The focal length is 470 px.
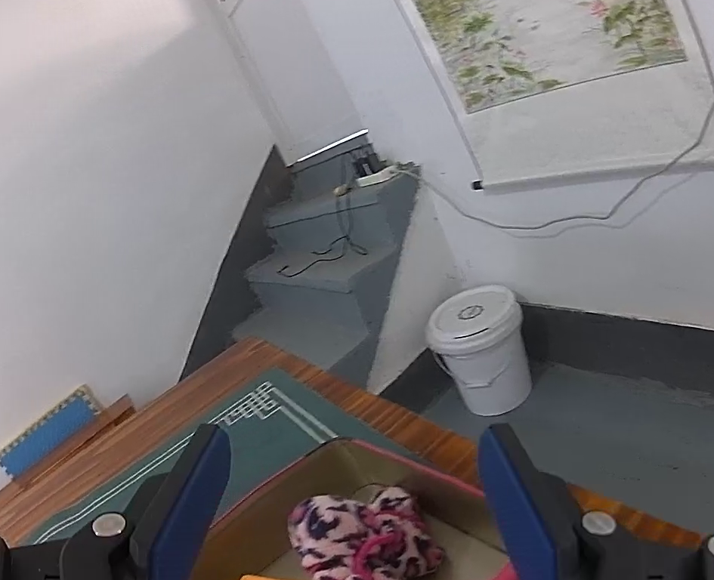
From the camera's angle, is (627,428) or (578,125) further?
(627,428)

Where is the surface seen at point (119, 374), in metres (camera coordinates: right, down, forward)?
(-1.075, 0.371, 1.876)

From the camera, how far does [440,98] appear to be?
1.26 m

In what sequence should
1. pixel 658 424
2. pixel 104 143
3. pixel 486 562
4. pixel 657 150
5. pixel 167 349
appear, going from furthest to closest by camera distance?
1. pixel 167 349
2. pixel 104 143
3. pixel 658 424
4. pixel 657 150
5. pixel 486 562

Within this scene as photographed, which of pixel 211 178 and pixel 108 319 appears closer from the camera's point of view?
pixel 108 319

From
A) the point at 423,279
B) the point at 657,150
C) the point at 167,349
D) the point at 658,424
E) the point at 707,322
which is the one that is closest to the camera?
the point at 657,150

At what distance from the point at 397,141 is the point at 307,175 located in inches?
29.69

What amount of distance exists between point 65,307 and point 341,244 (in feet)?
4.02

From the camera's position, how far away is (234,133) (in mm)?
2119

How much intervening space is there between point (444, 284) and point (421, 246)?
0.17 meters

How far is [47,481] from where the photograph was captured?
1.999ft

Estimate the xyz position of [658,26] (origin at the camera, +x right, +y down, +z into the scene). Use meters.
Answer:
(0.609, -0.542, 0.679)

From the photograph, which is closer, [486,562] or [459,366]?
[486,562]

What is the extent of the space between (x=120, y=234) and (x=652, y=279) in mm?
1996

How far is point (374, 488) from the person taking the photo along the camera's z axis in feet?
1.08

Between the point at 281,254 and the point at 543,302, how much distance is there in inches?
48.63

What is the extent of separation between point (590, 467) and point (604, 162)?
2.586ft

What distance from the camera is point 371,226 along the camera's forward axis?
156.6cm

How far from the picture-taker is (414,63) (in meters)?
1.25

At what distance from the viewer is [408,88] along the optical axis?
4.393ft

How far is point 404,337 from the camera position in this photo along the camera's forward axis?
62.28 inches

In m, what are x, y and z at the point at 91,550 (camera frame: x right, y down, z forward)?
(-0.045, 0.044, 0.060)

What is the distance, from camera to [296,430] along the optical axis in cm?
45.9
